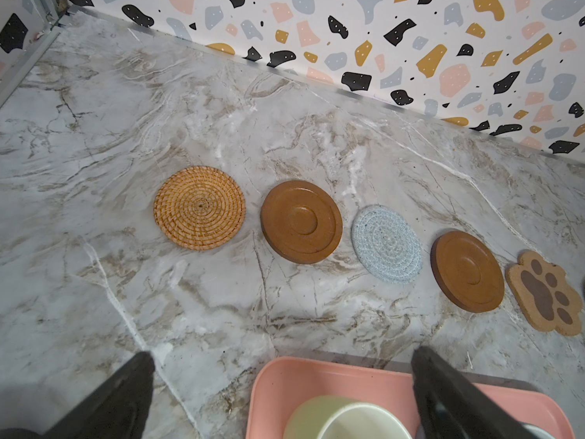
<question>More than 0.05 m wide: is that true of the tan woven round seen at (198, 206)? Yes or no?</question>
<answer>Yes</answer>
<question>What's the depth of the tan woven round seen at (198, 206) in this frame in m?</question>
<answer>0.321 m</answer>
